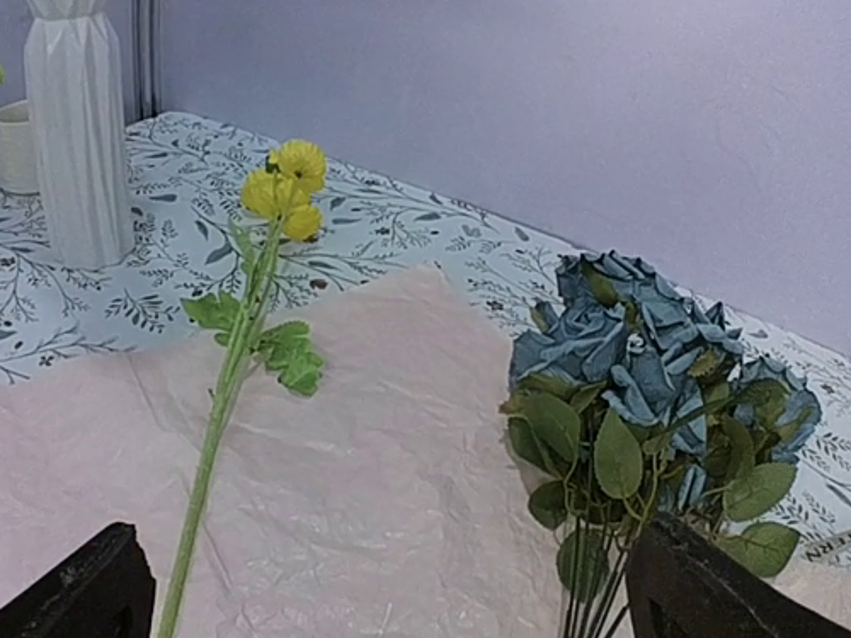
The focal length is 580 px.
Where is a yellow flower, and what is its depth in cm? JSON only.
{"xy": [298, 159], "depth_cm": 47.8}
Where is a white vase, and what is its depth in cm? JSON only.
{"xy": [70, 51], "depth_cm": 36.2}
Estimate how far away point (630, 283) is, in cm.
36.2
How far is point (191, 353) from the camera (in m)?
0.394
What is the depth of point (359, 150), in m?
0.686
